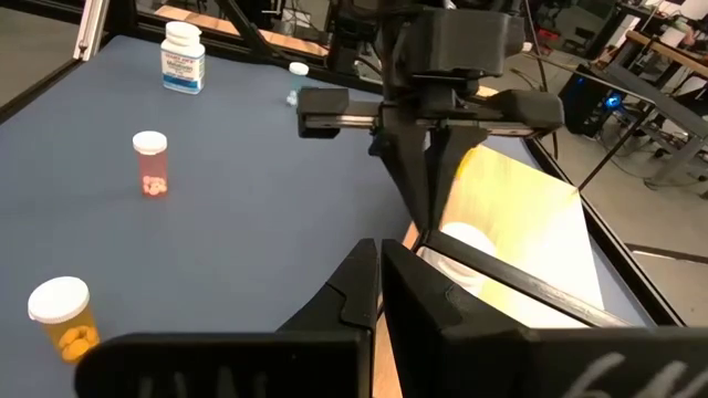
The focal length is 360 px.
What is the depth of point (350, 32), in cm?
59.9
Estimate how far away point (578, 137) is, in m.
2.741
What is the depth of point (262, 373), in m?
0.034
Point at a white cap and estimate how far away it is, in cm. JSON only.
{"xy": [58, 303], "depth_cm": 19.6}
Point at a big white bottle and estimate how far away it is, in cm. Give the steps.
Location: (183, 49)
Edges: (182, 22), (182, 91)
Size in the image = 91 - 22 = 69 px
Actual size ~ 8.7 cm
Depth = focal length * actual size / size in the image = 360 * 8.7 / 69 = 45.4 cm
